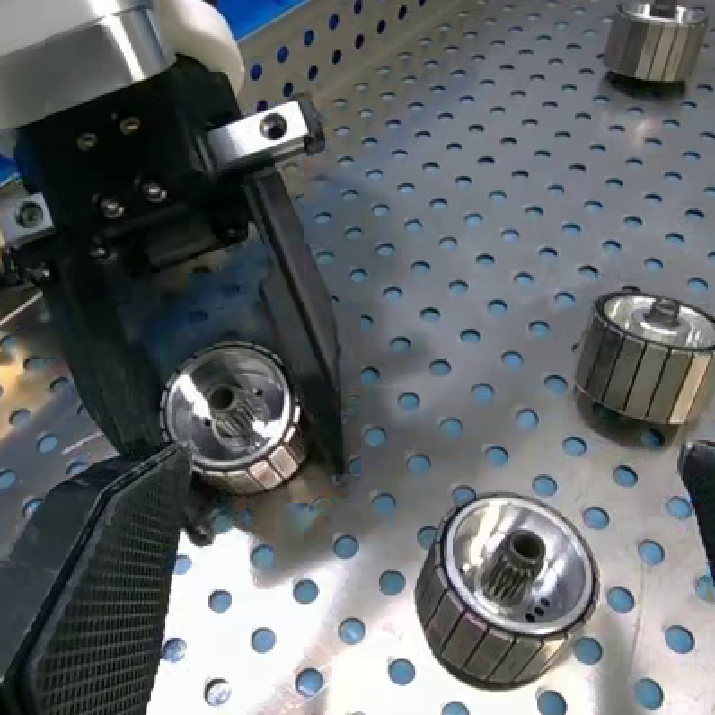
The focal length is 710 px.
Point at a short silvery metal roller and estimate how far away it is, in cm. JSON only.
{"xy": [654, 36], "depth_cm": 27.2}
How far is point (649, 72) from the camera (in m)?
0.28
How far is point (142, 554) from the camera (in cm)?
8.1
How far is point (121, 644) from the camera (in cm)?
7.3
